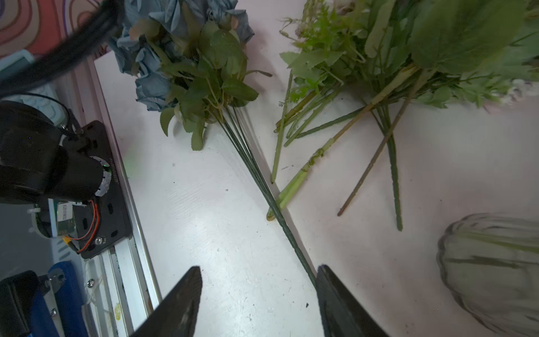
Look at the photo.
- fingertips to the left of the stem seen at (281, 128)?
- Yes.
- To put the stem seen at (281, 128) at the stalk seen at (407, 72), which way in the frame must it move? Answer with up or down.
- Up.
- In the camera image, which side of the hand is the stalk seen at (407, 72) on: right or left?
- Right.
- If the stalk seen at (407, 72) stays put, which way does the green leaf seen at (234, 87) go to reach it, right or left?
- Right.
